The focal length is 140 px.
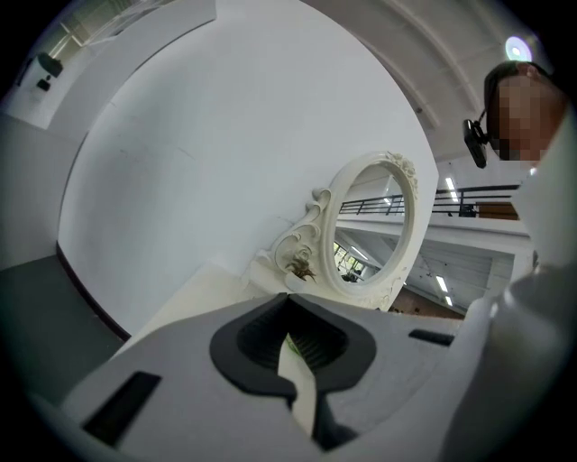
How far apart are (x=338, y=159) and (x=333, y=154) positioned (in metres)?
0.027

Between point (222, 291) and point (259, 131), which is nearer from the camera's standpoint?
point (222, 291)

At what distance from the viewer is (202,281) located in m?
0.305

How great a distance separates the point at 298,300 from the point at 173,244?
19.08 inches

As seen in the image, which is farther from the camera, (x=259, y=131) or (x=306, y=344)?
(x=259, y=131)

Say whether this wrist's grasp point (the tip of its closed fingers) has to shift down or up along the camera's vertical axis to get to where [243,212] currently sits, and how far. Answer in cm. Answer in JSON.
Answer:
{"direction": "up", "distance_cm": 10.7}

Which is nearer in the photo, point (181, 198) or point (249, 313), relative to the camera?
point (249, 313)

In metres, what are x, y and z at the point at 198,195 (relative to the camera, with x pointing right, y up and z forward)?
(-0.287, 0.108, 0.388)

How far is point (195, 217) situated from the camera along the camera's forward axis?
39.1 cm

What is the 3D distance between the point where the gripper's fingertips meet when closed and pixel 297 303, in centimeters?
1.9

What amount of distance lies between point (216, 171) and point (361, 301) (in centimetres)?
77.8

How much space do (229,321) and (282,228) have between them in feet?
1.322

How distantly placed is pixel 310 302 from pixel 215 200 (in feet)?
1.391

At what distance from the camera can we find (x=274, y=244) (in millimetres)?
441

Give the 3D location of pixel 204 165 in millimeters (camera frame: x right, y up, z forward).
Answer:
(-274, 208, 382)

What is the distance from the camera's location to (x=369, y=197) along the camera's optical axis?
56.1cm

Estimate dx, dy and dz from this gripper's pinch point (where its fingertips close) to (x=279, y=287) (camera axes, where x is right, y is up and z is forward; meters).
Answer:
(-0.031, -0.102, 0.234)

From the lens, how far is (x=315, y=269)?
0.466 metres

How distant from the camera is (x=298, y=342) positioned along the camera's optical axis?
0.290 ft

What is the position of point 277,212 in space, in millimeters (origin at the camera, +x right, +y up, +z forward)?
(-35, 55, 452)

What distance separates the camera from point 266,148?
0.417m

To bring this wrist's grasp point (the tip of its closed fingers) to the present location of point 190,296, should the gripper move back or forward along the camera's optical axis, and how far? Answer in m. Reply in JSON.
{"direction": "forward", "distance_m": 0.121}

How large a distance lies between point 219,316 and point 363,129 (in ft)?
2.431

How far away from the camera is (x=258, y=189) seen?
42.9 centimetres

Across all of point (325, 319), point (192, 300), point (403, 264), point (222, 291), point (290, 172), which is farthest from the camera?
point (403, 264)

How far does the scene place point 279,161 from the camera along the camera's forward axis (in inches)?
16.97

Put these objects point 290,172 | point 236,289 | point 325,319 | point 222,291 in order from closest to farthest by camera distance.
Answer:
point 325,319
point 222,291
point 236,289
point 290,172
